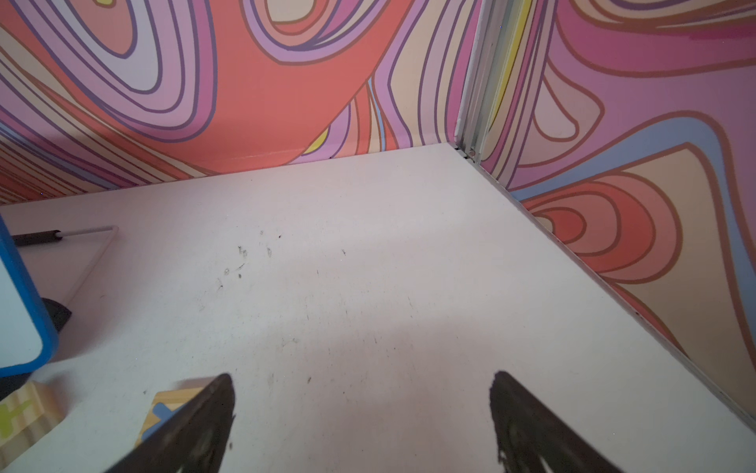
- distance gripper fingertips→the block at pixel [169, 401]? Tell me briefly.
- Measured from the fingertips, the block at pixel [169, 401] is 0.144 meters away.
